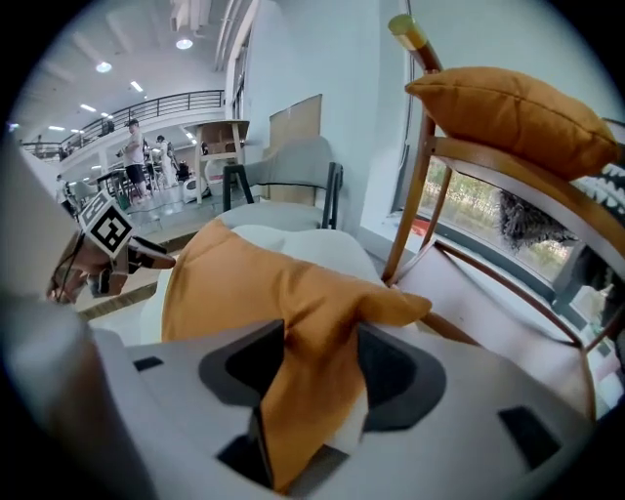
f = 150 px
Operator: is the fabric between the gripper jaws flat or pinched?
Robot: It's pinched and bunched up between the jaws.
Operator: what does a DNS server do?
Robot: It translates domain names into IP addresses so computers can find each other.
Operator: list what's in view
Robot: Gripper jaws, cushions, chairs, a black-and-white marker, a window, a railing and a few people in the background.
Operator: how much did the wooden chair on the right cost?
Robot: Can't tell the price of that chair from a photo.
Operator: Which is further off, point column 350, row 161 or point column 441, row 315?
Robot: point column 350, row 161
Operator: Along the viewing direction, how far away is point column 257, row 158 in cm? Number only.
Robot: 126.7
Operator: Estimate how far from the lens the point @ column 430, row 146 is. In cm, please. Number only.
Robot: 12.9
